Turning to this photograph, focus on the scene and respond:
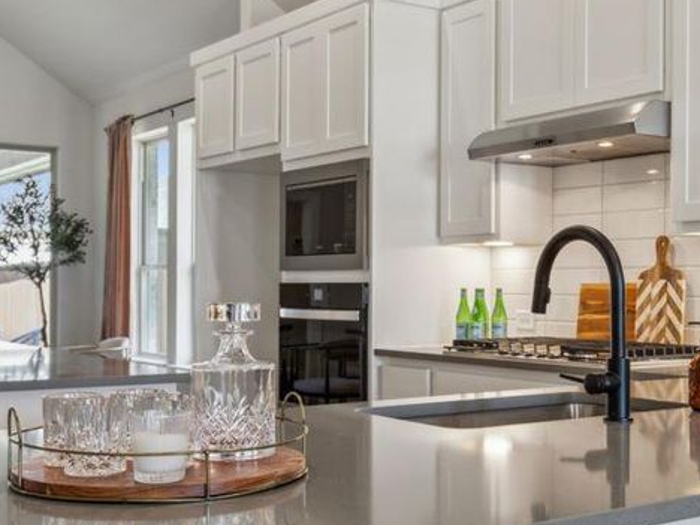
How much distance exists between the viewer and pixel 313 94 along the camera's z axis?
4501 mm

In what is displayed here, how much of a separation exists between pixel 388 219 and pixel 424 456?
2690 mm

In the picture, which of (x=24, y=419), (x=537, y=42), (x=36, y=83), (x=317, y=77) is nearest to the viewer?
(x=24, y=419)

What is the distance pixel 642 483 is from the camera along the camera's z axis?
4.06 ft

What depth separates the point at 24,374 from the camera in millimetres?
2925

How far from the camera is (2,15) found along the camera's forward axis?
7.88m

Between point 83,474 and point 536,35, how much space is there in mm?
2783

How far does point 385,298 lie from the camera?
4078mm

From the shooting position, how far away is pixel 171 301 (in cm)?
700

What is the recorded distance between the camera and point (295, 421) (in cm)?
175

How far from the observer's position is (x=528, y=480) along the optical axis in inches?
49.6

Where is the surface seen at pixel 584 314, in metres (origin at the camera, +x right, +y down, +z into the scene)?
(0.93, 0.21, 3.91)

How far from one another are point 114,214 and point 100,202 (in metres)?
0.79

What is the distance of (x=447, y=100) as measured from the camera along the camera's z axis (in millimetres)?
4149

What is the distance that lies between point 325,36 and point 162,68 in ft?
10.3

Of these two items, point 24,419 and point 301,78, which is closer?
point 24,419

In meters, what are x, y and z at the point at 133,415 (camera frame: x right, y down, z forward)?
(-0.26, 0.18, 1.23)

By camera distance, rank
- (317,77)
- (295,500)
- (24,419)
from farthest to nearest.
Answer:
(317,77), (24,419), (295,500)

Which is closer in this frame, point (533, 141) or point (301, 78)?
point (533, 141)

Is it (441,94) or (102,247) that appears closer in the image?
(441,94)

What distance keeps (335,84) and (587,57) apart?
1285mm

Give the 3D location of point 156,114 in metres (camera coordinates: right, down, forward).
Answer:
(-1.39, -1.07, 7.43)

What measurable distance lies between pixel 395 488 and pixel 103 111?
765 centimetres
